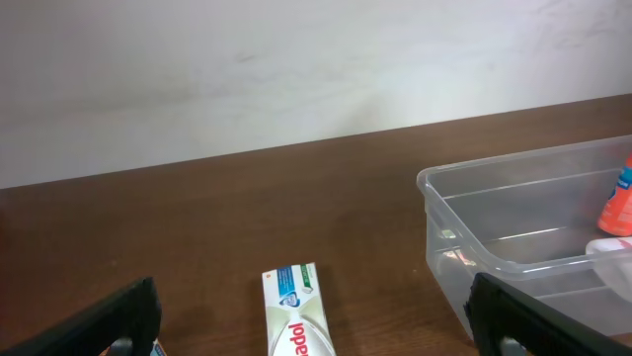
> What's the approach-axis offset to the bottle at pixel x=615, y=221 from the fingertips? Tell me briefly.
About 19.4cm, forward only.
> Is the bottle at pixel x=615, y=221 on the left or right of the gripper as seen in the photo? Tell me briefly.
Hmm, right.
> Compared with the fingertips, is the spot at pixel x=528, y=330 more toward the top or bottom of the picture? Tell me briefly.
The spot at pixel x=528, y=330 is closer to the bottom edge than the fingertips.
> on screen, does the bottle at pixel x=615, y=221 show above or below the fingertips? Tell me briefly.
In the 2D image, the bottle at pixel x=615, y=221 is above the fingertips.
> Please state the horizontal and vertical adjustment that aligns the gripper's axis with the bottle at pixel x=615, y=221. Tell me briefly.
Go 29.7cm to the right and 10.4cm down.
